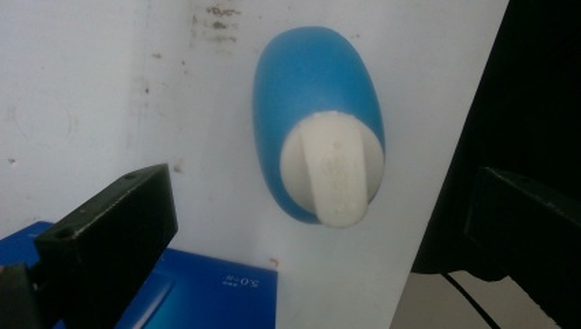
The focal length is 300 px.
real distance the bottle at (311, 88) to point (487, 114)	35.8 centimetres
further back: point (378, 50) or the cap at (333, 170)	point (378, 50)
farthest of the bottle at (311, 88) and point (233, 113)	point (233, 113)
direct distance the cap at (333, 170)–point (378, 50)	21.5 centimetres
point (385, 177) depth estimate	29.0 centimetres
